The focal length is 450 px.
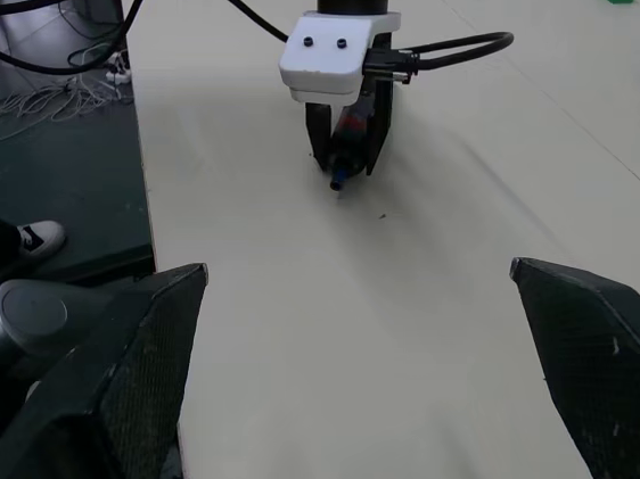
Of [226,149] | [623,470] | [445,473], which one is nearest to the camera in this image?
[623,470]

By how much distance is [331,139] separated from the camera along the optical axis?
0.341 meters

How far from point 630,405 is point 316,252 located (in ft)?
0.801

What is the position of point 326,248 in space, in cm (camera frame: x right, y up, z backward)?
(0.4, -0.6, -30.6)

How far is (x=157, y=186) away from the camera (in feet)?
1.119

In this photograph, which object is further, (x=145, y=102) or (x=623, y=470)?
(x=145, y=102)

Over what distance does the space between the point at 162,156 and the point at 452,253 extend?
9.37 inches

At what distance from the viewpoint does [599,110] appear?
16.73 inches

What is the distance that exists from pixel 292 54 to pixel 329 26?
2.8 centimetres

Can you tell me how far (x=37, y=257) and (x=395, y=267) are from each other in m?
1.135

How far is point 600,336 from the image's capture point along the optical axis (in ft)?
0.236

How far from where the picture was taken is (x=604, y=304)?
0.072 metres

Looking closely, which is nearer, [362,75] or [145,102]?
[362,75]

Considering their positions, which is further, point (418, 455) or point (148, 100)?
point (148, 100)

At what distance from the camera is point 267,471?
220mm

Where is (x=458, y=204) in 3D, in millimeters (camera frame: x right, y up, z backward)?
(104, 26, -338)

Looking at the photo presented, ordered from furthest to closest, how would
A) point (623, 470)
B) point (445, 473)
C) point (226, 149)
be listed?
point (226, 149) > point (445, 473) > point (623, 470)

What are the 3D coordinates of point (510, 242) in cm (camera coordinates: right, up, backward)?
(13.5, -0.3, -31.7)

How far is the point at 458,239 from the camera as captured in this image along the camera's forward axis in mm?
316

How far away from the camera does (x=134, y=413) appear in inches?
2.53

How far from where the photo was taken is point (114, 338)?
0.214 ft

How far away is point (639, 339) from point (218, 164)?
32.6cm
